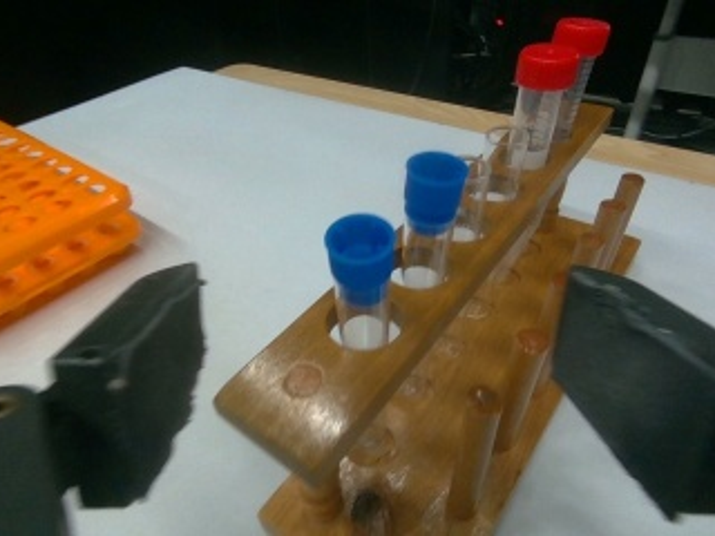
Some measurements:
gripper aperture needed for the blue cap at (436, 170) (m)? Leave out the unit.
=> 0.014
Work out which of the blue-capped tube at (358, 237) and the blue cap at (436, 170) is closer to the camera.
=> blue-capped tube
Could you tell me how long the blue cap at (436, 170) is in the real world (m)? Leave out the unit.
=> 0.022
